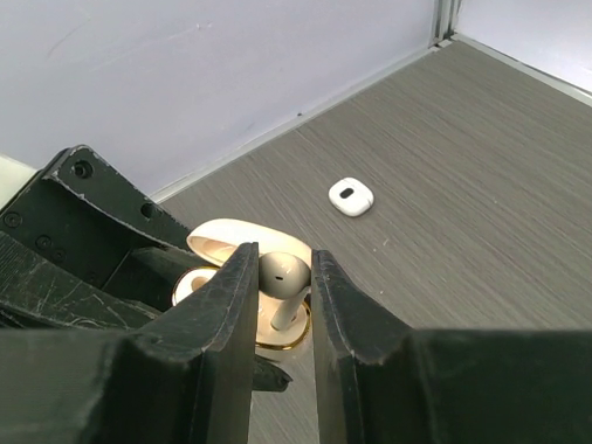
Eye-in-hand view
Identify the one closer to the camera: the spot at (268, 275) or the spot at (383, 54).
the spot at (268, 275)
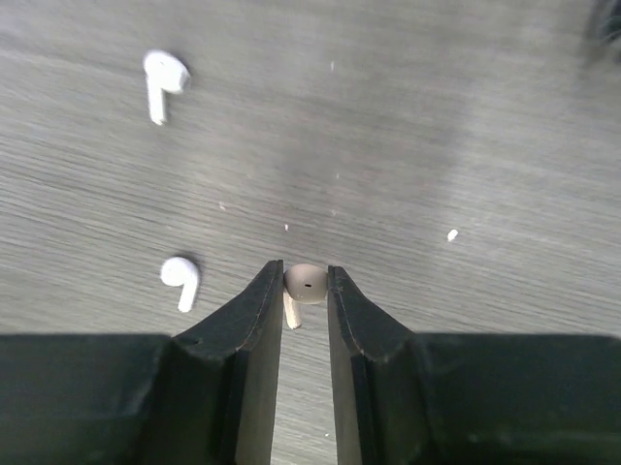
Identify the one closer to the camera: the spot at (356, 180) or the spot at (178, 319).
the spot at (356, 180)
